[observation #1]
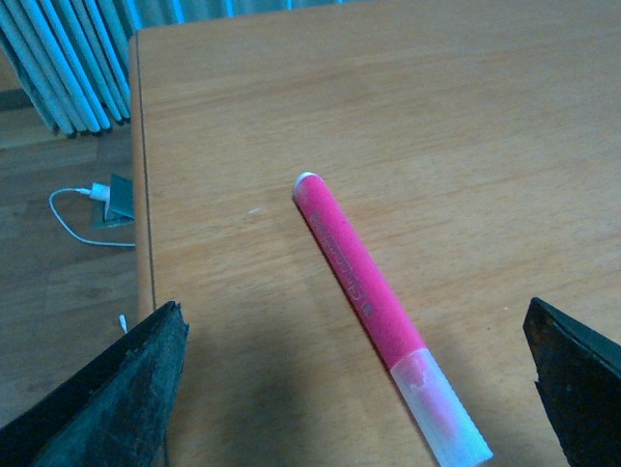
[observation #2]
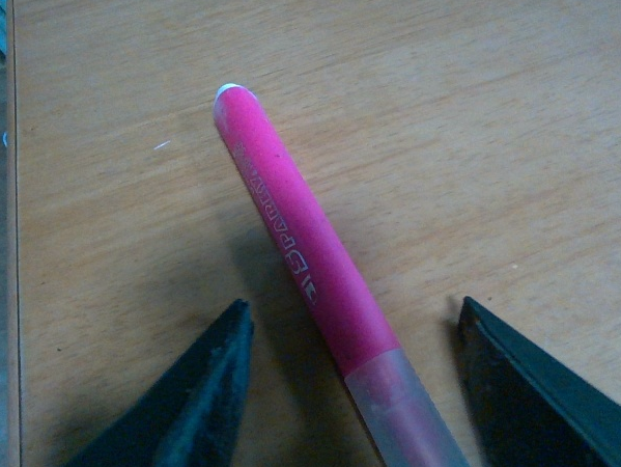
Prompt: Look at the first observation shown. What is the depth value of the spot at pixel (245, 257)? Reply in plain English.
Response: The distance between the lens and the spot at pixel (245, 257) is 18.1 centimeters.

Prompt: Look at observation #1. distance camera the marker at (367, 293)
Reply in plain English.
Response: The marker at (367, 293) sits 15.3 centimeters from the camera.

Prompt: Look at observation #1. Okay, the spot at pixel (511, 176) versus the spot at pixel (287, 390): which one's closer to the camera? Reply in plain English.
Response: Between the spot at pixel (511, 176) and the spot at pixel (287, 390), the one that comes first in depth is the spot at pixel (287, 390).

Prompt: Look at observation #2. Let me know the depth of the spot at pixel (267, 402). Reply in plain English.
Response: The camera sees the spot at pixel (267, 402) at a depth of 10.0 centimeters.

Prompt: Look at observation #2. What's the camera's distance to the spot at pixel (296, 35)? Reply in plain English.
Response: The camera is separated from the spot at pixel (296, 35) by 16.9 centimeters.

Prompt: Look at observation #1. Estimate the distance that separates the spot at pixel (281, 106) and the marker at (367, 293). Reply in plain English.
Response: Going straight from the spot at pixel (281, 106) to the marker at (367, 293) covers 15.5 centimeters.

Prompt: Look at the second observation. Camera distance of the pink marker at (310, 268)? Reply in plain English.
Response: Looking through the camera, the pink marker at (310, 268) is about 10.3 centimeters away.

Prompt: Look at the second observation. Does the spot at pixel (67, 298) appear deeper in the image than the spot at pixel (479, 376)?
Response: Yes

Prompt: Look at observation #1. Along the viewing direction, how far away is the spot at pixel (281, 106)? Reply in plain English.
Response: Seen from the camera, the spot at pixel (281, 106) lies at a depth of 26.3 centimeters.

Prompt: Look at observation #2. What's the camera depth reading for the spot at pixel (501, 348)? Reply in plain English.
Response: As far as I can tell, the spot at pixel (501, 348) is 8.1 centimeters from the camera.

